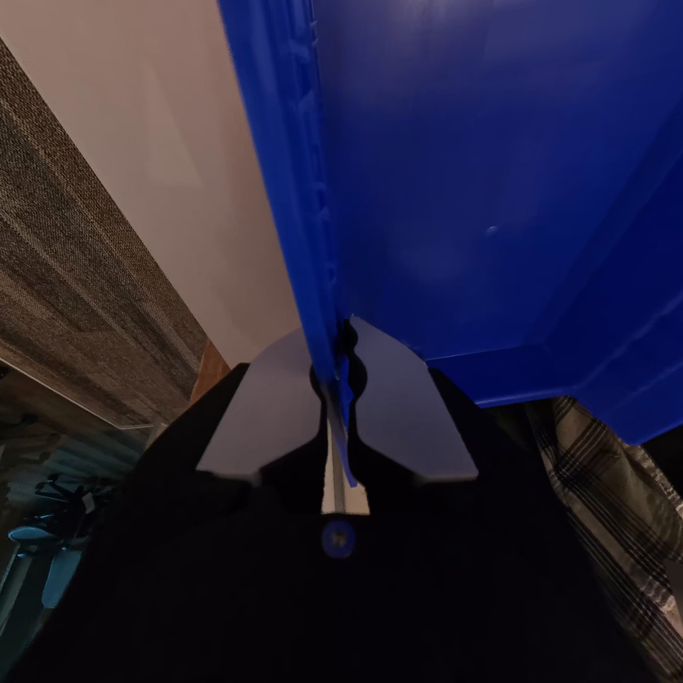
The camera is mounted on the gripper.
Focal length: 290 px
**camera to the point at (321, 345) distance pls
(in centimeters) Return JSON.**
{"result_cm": 9.3}

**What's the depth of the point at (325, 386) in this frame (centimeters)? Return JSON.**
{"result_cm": 10.5}

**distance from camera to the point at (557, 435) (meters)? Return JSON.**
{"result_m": 0.476}

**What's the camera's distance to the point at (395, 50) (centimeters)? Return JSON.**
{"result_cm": 11.1}

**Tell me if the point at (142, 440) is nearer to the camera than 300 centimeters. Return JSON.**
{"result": true}

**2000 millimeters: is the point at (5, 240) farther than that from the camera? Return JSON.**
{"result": false}

